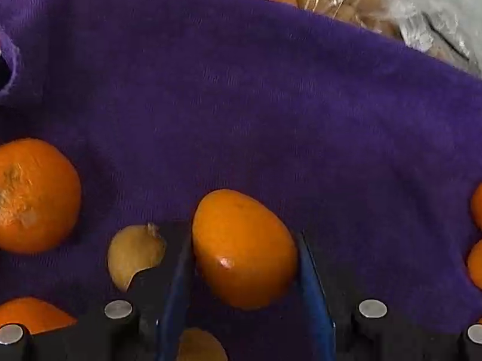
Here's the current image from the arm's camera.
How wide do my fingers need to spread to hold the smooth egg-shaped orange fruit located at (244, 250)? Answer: Roughly 3.0 cm.
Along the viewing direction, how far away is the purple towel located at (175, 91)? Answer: The purple towel located at (175, 91) sits about 17.2 cm away.
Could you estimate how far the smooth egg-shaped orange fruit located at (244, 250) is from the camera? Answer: Depth: 10.5 cm.
